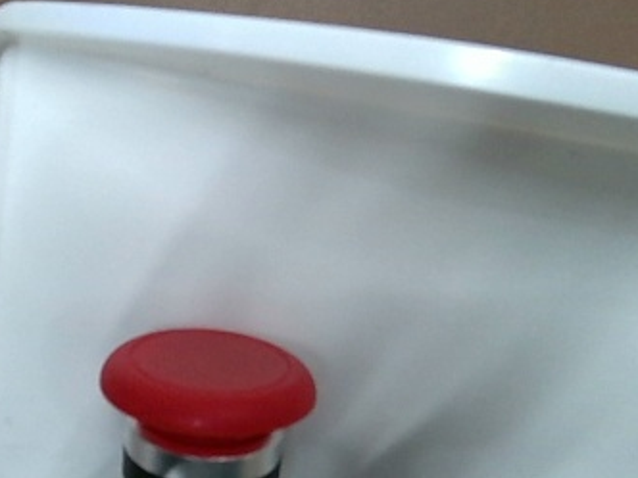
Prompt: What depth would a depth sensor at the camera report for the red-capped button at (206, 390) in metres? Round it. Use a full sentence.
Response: Along the camera's viewing axis, the red-capped button at (206, 390) is 0.13 m out.

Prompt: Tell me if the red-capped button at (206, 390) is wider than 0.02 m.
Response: Yes

